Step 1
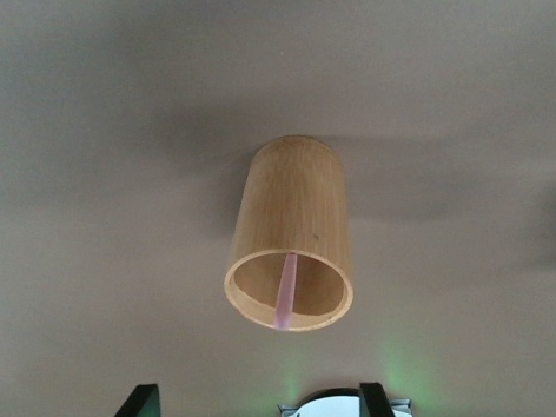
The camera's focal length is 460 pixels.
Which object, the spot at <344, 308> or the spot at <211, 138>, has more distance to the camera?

The spot at <211, 138>.

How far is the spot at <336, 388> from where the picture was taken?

23.7 inches.

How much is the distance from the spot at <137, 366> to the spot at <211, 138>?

14.9 inches.

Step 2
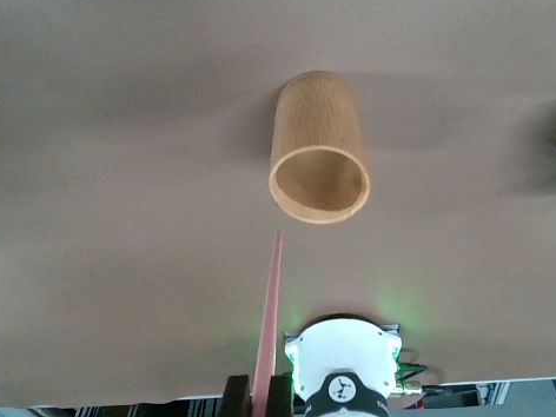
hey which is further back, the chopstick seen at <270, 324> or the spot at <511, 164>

The spot at <511, 164>.

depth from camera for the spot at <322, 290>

25.8 inches.

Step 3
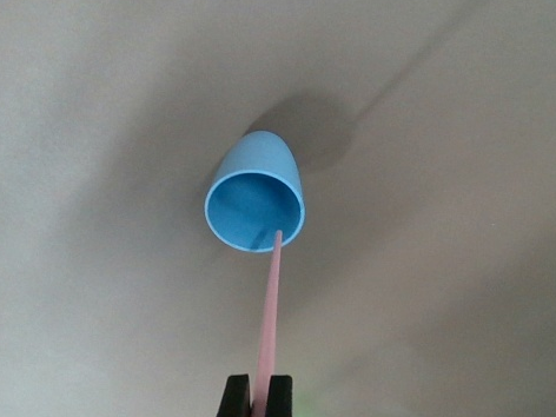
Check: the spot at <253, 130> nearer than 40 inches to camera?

Yes.

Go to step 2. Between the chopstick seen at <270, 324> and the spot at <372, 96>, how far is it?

12.2 inches.

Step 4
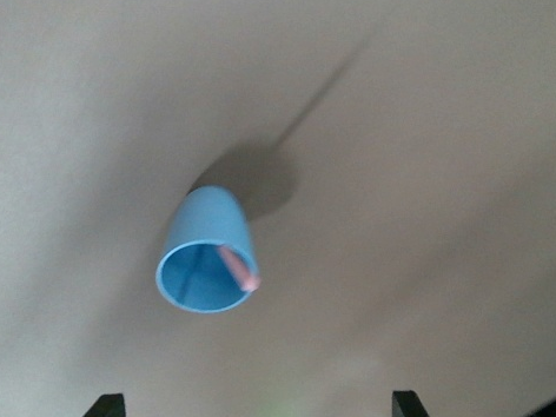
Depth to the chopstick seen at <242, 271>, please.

15.1 inches.

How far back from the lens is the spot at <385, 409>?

26.6 inches.

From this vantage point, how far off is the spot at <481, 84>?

16.0 inches.

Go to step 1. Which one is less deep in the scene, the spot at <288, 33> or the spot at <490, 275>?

The spot at <288, 33>.

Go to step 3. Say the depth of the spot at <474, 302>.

21.4 inches.

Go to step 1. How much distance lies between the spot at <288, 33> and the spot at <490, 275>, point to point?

11.9 inches.

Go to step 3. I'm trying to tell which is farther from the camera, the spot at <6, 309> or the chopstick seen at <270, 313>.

The spot at <6, 309>.

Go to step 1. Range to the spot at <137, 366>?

23.6 inches.

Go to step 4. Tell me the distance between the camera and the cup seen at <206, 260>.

17.1 inches.

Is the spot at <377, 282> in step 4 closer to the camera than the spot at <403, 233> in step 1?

No.

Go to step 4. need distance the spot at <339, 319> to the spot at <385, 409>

8.9 inches.

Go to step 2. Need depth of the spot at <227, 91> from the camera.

17.9 inches.

